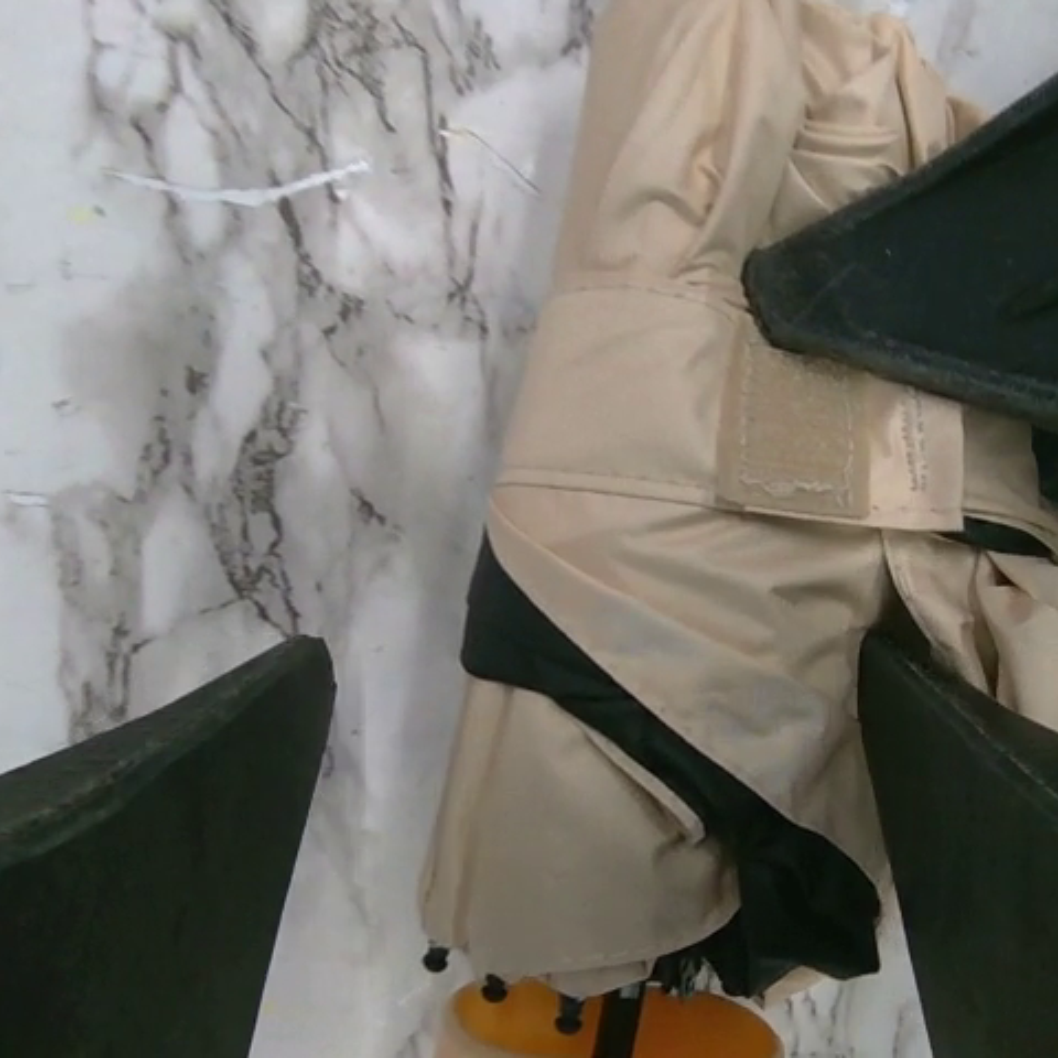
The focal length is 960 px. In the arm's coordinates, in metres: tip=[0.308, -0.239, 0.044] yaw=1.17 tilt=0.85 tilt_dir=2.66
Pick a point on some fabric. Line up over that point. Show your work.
Fabric: pixel (737, 486)
Spot straight below the gripper: (592, 659)
Gap right in the picture ≈ 0.017 m
Gap up in the picture ≈ 0.026 m
Picture right, in the arm's axes = (cos(yaw), sin(yaw)) = (cos(1.17), sin(1.17)) = (0.390, 0.921)
Picture up, in the arm's axes = (-sin(yaw), cos(yaw)) = (-0.921, 0.390)
Move = gap right * picture right + gap up * picture up = 0.017 * (0.390, 0.921) + 0.026 * (-0.921, 0.390) = (-0.017, 0.026) m
Target = tip + move = (0.308, -0.239) + (-0.017, 0.026) = (0.291, -0.213) m
Distance to move = sqrt((-0.017)^2 + 0.026^2) = 0.031 m
Lined up to begin with (within 0.02 m)? 0.031 >= 0.02, so no
